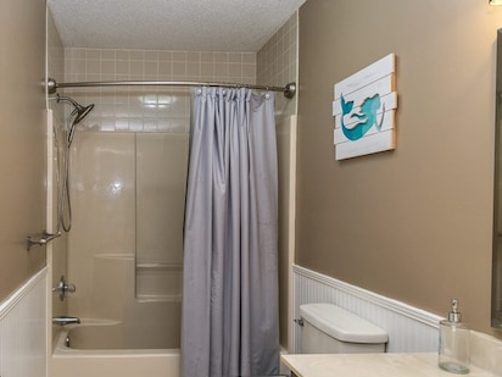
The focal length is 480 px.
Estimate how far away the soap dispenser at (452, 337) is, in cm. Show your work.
Opposite edges: (454, 299), (454, 373)
Actual size ≈ 19.3 cm
Size in the image = 373 - 299 = 74 px
Depth = focal length * actual size / size in the image = 480 * 19.3 / 74 = 125.2 cm
